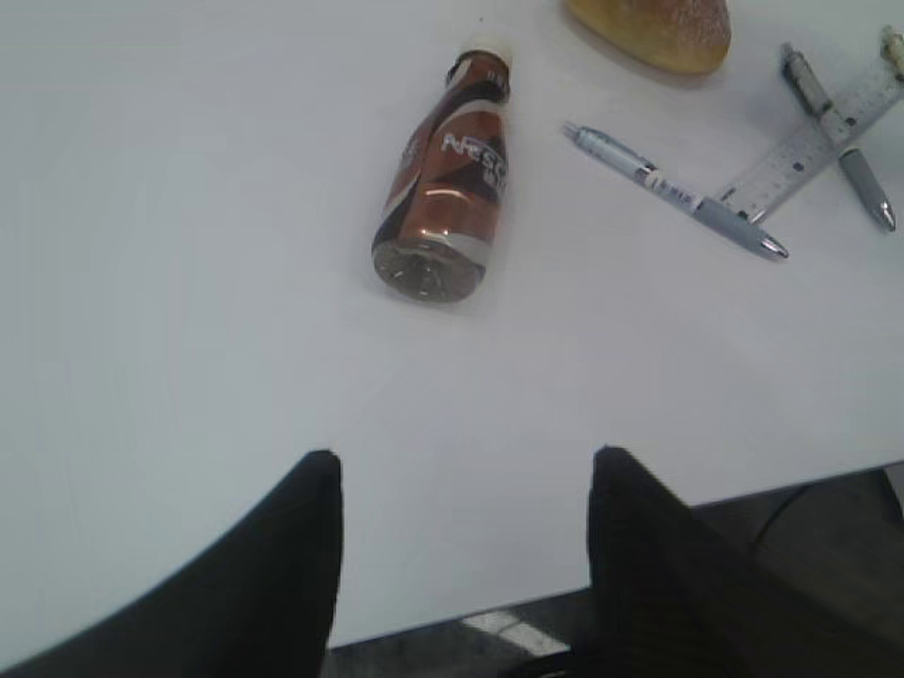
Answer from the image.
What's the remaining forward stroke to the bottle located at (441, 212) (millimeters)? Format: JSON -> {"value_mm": 223}
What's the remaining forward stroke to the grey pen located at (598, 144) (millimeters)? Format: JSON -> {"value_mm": 324}
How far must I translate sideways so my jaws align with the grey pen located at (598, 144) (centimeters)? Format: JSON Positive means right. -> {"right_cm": 8.2}
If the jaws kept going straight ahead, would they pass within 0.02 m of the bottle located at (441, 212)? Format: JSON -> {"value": true}
